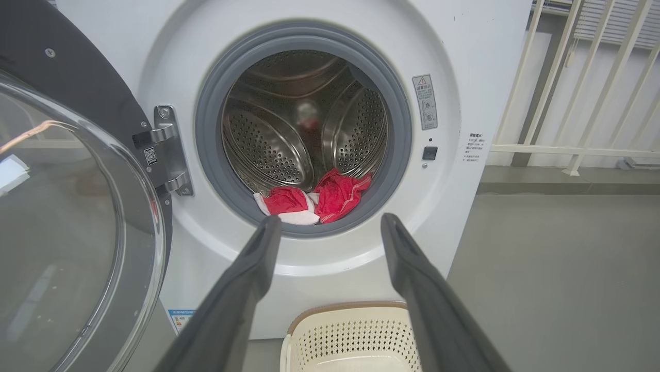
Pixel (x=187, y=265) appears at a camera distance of 45.7 centimeters.
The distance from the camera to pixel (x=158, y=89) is 33.7 centimeters.
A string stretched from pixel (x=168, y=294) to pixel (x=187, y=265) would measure 9.5 centimeters.
